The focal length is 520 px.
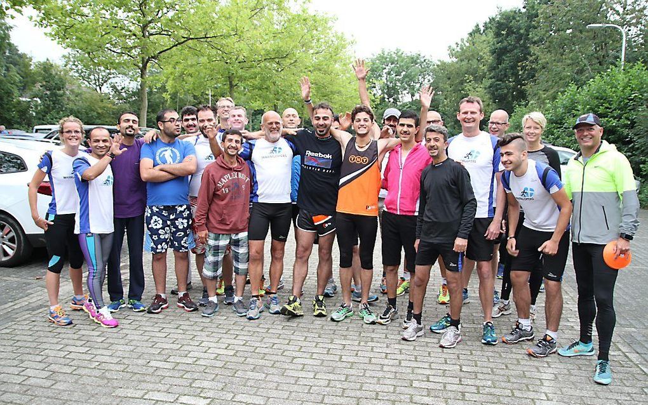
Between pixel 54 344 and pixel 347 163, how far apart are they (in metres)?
3.21

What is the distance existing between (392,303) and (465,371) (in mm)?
1337

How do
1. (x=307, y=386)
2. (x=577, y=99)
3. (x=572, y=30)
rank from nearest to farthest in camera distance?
(x=307, y=386) → (x=577, y=99) → (x=572, y=30)

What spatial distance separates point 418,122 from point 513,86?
134 feet

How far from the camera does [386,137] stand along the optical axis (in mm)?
5699

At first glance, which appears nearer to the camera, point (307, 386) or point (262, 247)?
point (307, 386)

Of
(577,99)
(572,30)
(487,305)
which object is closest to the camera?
(487,305)

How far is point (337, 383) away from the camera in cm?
393

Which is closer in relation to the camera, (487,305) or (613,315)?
(613,315)

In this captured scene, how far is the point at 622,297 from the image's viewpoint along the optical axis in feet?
20.8

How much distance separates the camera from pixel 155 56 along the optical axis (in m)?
16.3

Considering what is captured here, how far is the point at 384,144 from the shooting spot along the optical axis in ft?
17.6

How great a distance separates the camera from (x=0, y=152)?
24.1 ft

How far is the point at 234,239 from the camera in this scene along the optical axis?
555cm

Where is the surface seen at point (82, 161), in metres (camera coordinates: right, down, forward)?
(-2.37, -0.40, 5.07)

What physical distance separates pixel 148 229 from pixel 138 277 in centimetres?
57

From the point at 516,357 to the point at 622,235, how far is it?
1361mm

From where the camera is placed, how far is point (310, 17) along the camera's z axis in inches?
915

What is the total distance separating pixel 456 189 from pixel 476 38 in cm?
6190

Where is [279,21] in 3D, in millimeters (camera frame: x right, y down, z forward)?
(-2084, -8532, 24375)

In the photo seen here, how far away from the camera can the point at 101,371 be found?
407 cm

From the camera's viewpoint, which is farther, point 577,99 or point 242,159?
point 577,99

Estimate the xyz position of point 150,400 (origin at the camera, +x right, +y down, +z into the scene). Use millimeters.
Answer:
(-1213, 1381, 3604)
